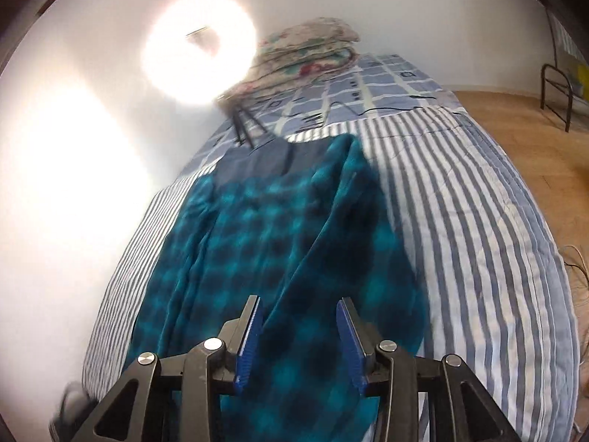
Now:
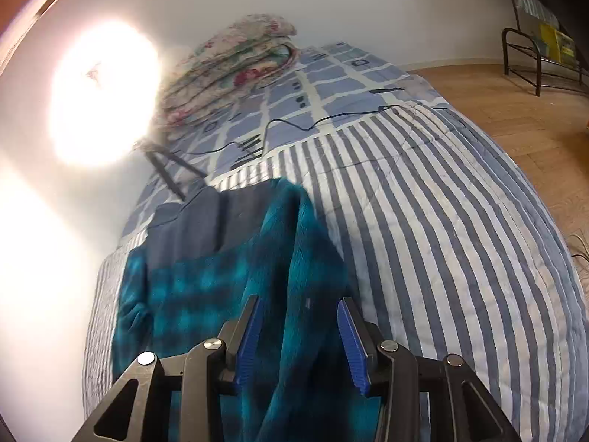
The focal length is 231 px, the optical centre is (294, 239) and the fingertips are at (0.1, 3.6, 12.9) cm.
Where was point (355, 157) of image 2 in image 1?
[390, 133]
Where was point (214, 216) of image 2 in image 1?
[284, 154]
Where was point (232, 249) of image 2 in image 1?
[297, 172]
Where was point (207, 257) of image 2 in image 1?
[275, 177]
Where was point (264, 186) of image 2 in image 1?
[325, 140]
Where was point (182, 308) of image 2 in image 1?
[247, 206]
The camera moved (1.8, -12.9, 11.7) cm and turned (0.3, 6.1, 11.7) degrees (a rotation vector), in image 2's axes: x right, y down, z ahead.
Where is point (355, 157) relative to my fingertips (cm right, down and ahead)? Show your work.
Same point in image 1: (390, 133)
Lens distortion: too large to triangulate
Depth ≈ 30.5 cm
Right of the camera ≈ 8.6 cm
Down from the camera ≈ -11.6 cm
Offset = (right, down, depth) - fingertips = (8.6, -11.6, 30.5) - (0.1, 3.6, 12.9) = (8.5, -15.2, 17.6) cm
Between the fingers? no
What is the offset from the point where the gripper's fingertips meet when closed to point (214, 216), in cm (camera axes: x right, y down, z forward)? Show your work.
Same point in image 1: (284, 154)
Lens distortion: too large to triangulate
Depth ≈ 34.0 cm
Right of the camera ≈ -12.3 cm
Down from the camera ≈ -3.6 cm
Offset = (right, down, depth) - fingertips = (-12.3, -3.6, 34.0) - (0.1, 3.6, 12.9) = (-12.4, -7.2, 21.1) cm
Between the fingers? no
